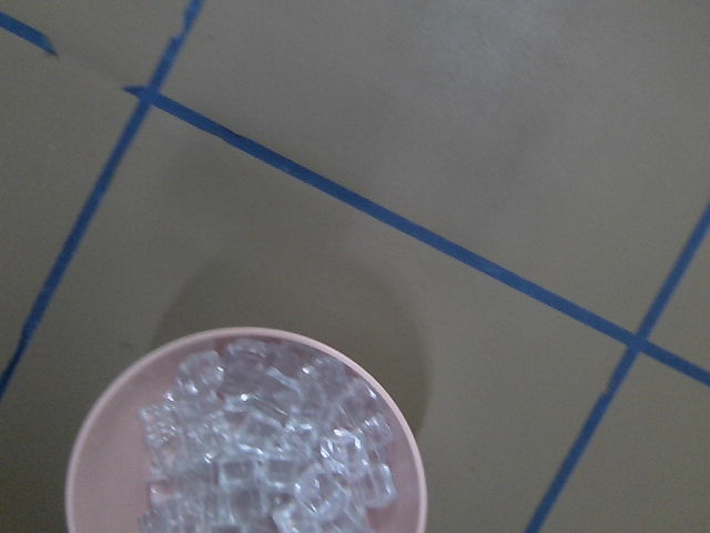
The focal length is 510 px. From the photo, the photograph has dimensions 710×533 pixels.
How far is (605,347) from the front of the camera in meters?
0.381

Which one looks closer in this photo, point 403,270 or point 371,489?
point 371,489

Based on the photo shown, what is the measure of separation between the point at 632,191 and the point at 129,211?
1.213ft

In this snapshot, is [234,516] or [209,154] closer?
[234,516]

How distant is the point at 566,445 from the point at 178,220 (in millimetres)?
334

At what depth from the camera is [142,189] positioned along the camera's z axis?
1.232 ft

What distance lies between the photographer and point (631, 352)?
1.251ft

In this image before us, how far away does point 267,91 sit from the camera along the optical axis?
37.2 cm

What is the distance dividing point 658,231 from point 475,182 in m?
0.140

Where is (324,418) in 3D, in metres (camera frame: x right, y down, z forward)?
(-0.020, 0.098, 0.327)

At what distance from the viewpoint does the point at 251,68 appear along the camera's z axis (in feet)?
1.218

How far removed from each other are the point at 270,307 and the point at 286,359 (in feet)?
0.190

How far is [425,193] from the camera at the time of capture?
1.233 ft

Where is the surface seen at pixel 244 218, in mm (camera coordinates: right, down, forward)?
(-82, -34, 377)

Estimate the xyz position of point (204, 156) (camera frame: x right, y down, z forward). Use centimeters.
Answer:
(-11.1, -7.9, 37.4)

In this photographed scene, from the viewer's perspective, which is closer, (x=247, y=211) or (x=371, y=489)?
(x=371, y=489)

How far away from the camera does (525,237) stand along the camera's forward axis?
1.238ft

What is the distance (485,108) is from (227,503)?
1.060 feet

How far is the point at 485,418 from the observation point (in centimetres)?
38.3

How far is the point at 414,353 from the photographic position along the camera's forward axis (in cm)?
38.1

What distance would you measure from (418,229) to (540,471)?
8.03 inches
